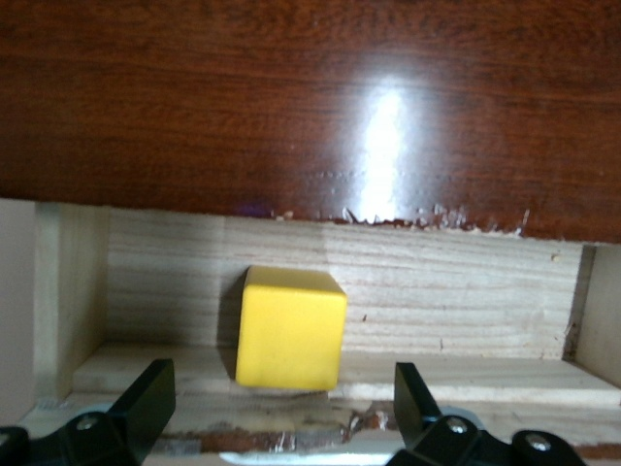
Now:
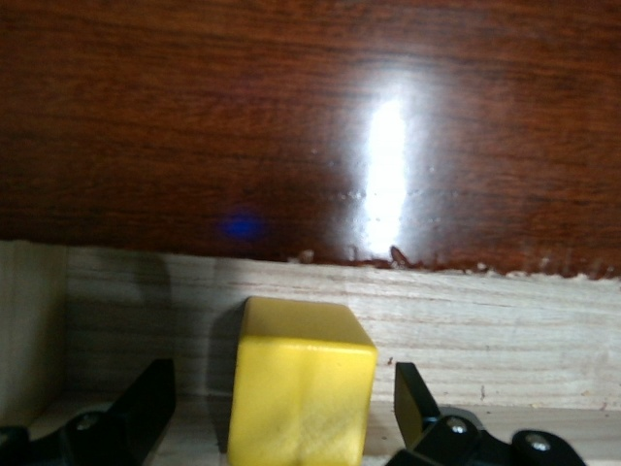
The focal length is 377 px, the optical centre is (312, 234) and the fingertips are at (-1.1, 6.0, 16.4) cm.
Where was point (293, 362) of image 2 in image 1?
[284, 305]
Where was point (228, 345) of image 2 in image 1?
[234, 304]
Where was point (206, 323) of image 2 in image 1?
[216, 287]
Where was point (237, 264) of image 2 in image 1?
[241, 239]
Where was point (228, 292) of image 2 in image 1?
[234, 262]
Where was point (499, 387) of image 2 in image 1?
[454, 340]
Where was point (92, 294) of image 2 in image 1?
[127, 264]
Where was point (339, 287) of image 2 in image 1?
[322, 258]
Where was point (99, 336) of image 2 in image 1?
[133, 297]
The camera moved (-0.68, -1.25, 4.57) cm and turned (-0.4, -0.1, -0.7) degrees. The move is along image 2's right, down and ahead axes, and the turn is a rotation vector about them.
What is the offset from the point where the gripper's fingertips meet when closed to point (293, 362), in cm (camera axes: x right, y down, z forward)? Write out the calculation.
Same point in image 1: (284, 305)
Lens distortion: small
Without the rotation = (284, 305) rotated by (0.4, 0.1, 0.7) degrees = (284, 302)
Shift in y = 302 - 362 = -60 px
Pixels from centre = 302 - 234 = 68 px
Depth = (focal length × move down - pixels from centre × move ahead) / shift = (377 × (-1.25) - 68 × 4.57) / (-60) = (-471.25 - 310.76) / (-60) = -782.01 / (-60) = 13.0 cm
Right of the camera = (x - centre x) × depth / focal length = (293 - 312) × 13.0 / 377 = -0.7 cm
Down from the camera = (y - centre y) × depth / focal length = (362 - 234) × 13.0 / 377 = 4.4 cm
Offset = (right, down, depth) - fingertips = (-0.7, 4.4, 13.0) - (-1.1, 6.0, 16.4) = (0.4, -1.6, -3.4) cm
Is that point where the fingertips would close? no
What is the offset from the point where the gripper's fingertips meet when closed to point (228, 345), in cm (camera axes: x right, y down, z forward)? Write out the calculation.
Same point in image 1: (234, 304)
Lens distortion: small
Without the rotation = (234, 304) rotated by (0.4, 0.1, 0.7) degrees = (234, 300)
Shift in y = 300 - 345 = -45 px
Pixels from centre = 300 - 234 = 66 px
Depth = (focal length × move down - pixels from centre × move ahead) / shift = (377 × (-1.25) - 66 × 4.57) / (-45) = (-471.25 - 301.62) / (-45) = -772.87 / (-45) = 17.2 cm
Right of the camera = (x - centre x) × depth / focal length = (228 - 312) × 17.2 / 377 = -3.8 cm
Down from the camera = (y - centre y) × depth / focal length = (345 - 234) × 17.2 / 377 = 5.1 cm
Offset = (right, down, depth) - fingertips = (-3.8, 5.1, 17.2) - (-1.1, 6.0, 16.4) = (-2.7, -0.9, 0.8) cm
Is that point where the fingertips would close? maybe
